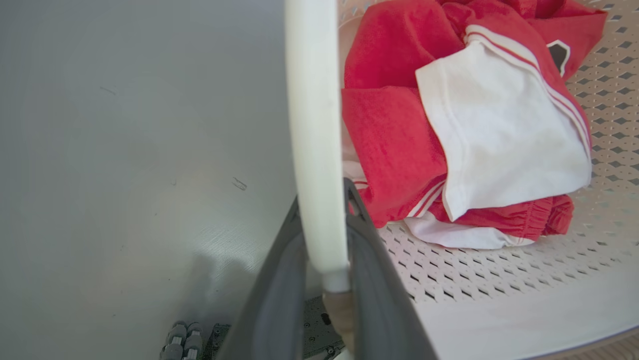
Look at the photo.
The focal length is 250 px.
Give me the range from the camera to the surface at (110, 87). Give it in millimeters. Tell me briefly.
About 288 millimetres from the camera.
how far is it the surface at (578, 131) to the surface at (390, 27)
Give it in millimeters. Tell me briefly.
I get 133 millimetres.
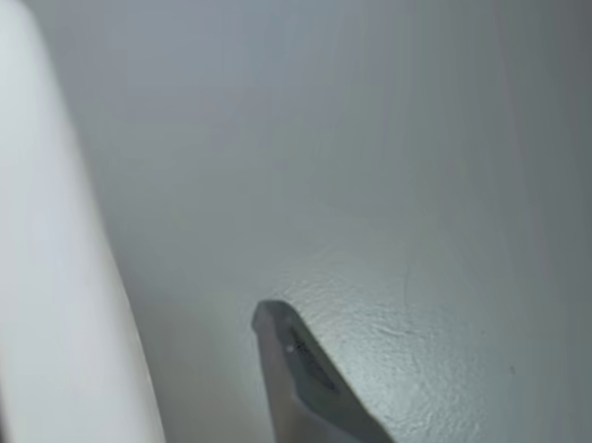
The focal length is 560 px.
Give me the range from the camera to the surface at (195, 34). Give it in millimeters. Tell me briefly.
About 239 millimetres from the camera.
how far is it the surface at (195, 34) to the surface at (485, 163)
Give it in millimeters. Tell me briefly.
I get 127 millimetres.
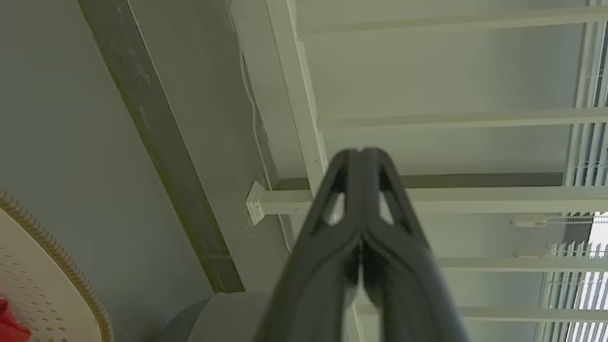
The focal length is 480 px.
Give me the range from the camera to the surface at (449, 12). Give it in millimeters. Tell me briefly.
About 951 millimetres from the camera.
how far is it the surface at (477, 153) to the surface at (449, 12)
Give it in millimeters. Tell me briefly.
I get 316 millimetres.
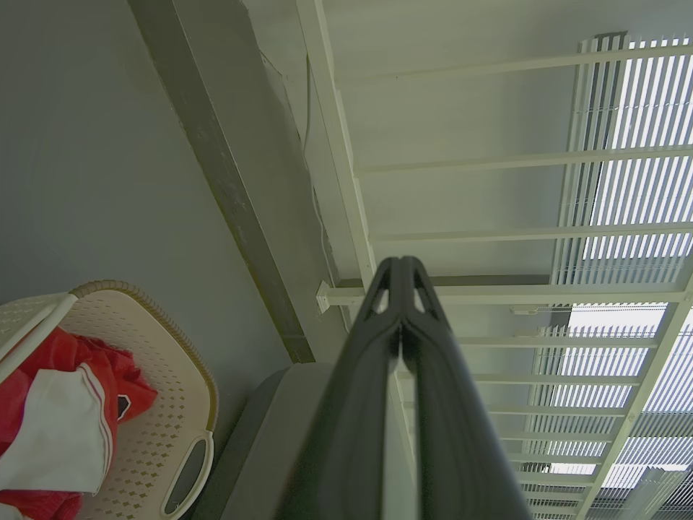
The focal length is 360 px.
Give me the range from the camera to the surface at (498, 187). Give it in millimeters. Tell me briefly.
About 984 millimetres from the camera.
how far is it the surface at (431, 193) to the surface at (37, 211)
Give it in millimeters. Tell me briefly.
I get 885 millimetres.
